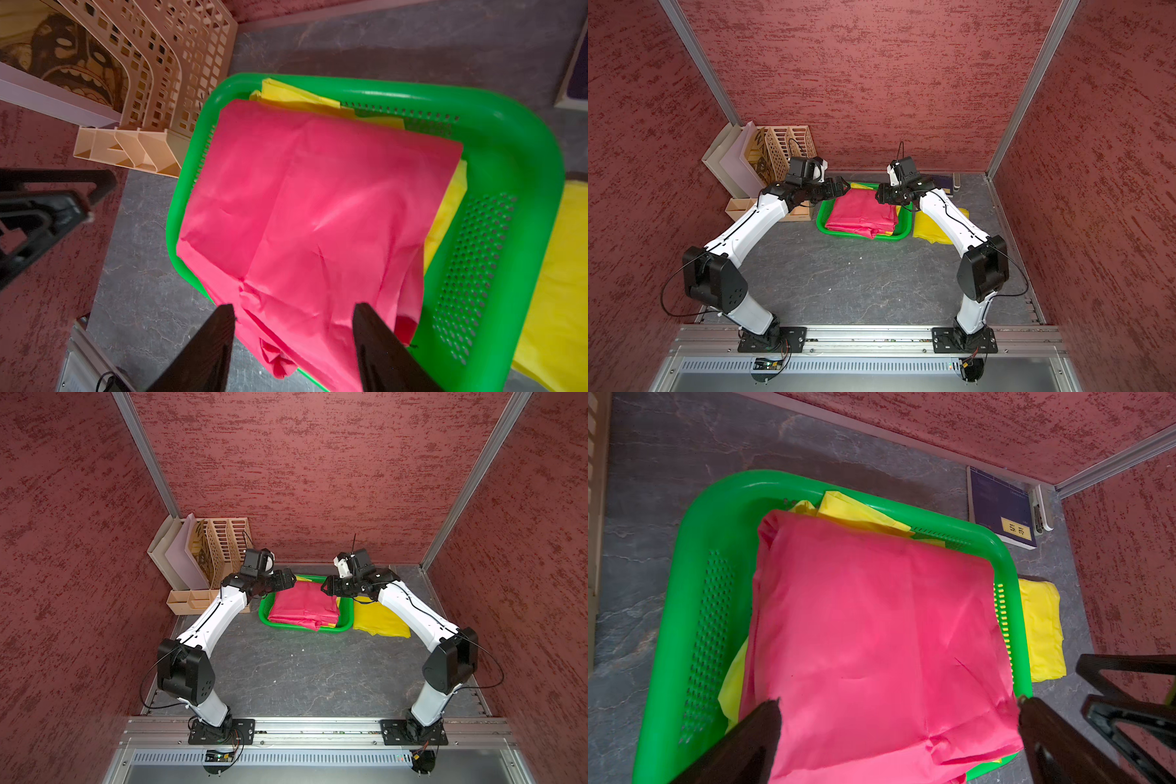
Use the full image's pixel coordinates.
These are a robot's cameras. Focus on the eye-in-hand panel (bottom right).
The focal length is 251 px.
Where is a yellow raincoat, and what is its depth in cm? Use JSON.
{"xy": [856, 510], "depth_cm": 25.4}
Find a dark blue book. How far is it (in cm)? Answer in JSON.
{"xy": [1001, 507], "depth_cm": 52.1}
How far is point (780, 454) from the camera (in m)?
0.33
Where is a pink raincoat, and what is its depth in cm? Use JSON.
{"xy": [874, 618], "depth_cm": 21.9}
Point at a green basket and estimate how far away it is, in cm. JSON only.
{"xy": [673, 618], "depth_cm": 16.6}
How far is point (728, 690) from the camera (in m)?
0.21
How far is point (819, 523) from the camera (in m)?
0.22
